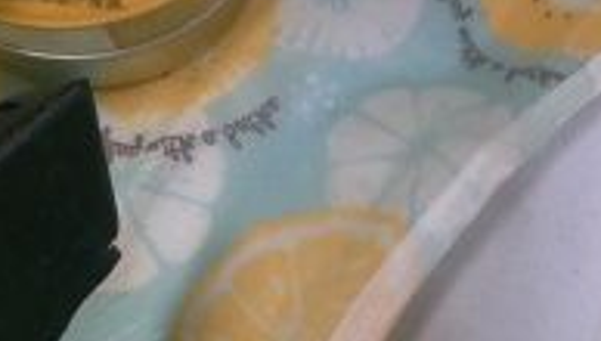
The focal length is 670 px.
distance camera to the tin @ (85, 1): 0.131 m
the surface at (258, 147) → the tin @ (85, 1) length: 0.043 m
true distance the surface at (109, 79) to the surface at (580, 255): 0.104 m
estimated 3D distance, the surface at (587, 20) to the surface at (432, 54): 0.039 m
